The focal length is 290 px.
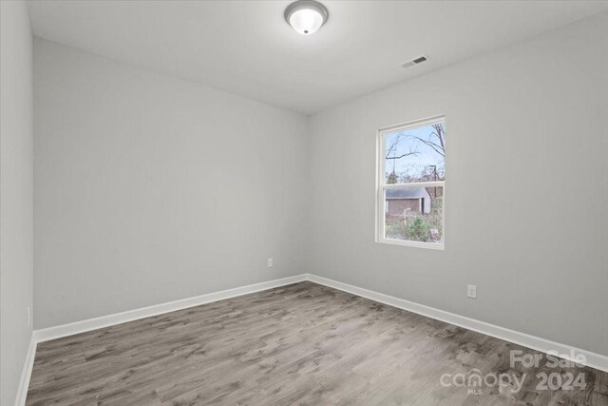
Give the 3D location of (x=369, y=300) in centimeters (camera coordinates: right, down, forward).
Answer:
(84, 126, 376)

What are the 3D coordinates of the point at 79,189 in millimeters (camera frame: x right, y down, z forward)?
(-2181, -129, 2830)

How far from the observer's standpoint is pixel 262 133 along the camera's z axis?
4.30 m

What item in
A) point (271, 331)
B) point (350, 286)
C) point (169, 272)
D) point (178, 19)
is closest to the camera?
point (178, 19)

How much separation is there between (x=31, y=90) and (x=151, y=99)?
1.01m

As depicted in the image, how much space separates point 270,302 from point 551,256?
2.92 m

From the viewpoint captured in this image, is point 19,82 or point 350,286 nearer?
point 19,82

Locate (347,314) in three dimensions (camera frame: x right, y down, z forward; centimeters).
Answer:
(49, 127, 332)

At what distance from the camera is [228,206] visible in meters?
3.92

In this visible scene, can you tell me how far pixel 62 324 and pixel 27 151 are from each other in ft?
5.30

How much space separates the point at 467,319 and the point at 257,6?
343 cm

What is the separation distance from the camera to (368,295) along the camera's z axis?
390 centimetres

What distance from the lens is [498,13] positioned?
7.57 ft

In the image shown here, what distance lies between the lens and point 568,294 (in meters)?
2.39

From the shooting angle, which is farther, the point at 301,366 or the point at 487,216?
the point at 487,216

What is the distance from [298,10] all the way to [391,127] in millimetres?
1950

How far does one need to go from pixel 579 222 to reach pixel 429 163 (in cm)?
145

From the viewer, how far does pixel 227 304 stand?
142 inches

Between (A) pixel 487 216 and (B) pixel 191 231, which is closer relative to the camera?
(A) pixel 487 216

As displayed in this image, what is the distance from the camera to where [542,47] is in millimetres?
2533

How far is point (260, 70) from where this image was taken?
3.32 m

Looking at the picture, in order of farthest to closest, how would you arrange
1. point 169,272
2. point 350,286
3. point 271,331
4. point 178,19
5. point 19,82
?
point 350,286, point 169,272, point 271,331, point 178,19, point 19,82

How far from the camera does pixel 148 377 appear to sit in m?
2.10
